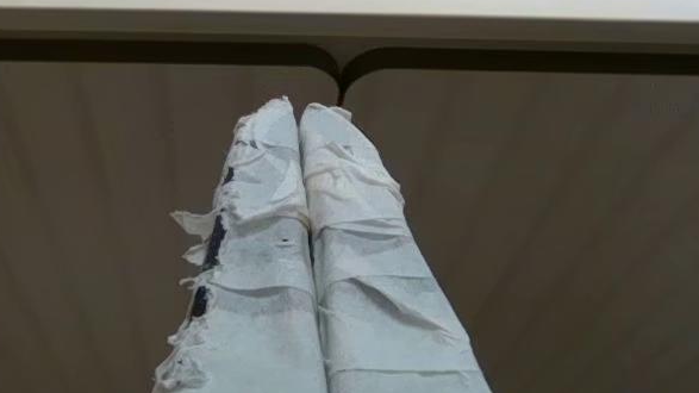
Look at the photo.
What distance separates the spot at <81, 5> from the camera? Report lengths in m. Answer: 0.352 meters
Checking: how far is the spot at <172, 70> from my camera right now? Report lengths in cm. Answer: 39.2 centimeters
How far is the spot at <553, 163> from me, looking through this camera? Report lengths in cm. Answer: 48.4 centimeters
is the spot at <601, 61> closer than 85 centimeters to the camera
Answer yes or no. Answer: yes
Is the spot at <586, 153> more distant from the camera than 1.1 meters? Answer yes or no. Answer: no
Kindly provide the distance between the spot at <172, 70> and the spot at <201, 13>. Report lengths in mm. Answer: 42 millimeters
